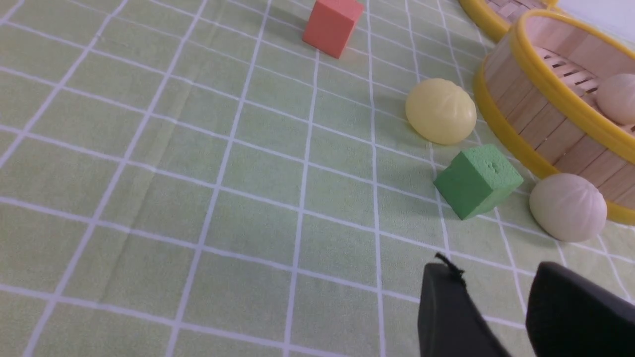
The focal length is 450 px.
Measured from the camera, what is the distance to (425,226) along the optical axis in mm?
283

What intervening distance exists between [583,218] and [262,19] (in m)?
0.28

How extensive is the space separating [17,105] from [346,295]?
0.630 ft

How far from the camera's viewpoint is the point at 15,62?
245mm

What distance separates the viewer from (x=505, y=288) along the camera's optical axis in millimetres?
274

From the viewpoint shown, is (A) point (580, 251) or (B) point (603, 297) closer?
(B) point (603, 297)

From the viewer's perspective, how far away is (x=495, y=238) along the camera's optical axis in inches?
11.84

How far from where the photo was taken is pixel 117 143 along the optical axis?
236 millimetres

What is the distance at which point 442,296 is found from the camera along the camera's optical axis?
9.6 cm

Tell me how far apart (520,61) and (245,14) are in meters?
0.23

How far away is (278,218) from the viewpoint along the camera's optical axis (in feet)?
0.80

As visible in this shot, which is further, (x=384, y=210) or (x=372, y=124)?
(x=372, y=124)

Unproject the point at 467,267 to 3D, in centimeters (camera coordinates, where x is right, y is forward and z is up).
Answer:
(9.0, 27.4, -5.1)

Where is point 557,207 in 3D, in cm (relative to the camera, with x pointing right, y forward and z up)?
(16.5, 31.2, -1.6)

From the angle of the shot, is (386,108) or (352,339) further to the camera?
(386,108)

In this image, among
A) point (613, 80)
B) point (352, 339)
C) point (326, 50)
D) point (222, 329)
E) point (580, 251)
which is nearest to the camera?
point (222, 329)

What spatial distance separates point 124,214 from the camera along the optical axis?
0.21m

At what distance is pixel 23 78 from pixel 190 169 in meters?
0.10

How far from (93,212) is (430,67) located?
33.2cm

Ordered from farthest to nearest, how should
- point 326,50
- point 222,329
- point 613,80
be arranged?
1. point 613,80
2. point 326,50
3. point 222,329

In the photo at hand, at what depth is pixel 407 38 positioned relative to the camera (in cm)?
45.2

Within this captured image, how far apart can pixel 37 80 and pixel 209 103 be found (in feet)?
0.30

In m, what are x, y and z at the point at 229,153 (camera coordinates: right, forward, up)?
(-0.053, 0.261, 0.018)
